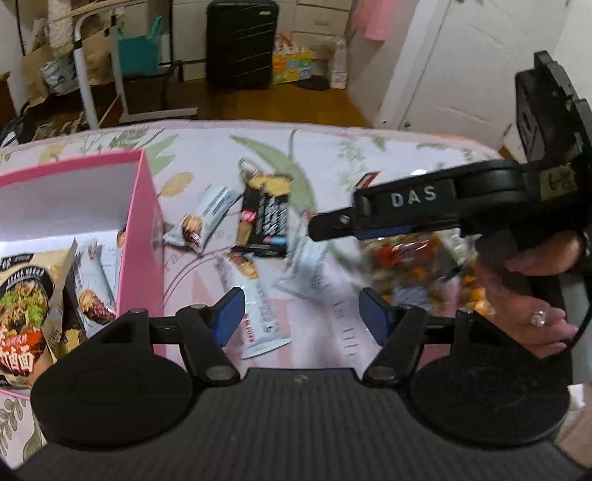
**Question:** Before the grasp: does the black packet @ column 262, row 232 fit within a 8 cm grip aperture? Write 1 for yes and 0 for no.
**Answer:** 1

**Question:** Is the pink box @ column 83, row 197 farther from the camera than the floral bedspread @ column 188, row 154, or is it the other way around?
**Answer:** My answer is the floral bedspread.

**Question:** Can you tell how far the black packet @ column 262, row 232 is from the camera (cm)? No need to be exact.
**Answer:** 28 cm.

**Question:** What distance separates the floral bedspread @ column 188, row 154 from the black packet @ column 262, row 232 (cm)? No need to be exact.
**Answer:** They're about 18 cm apart.

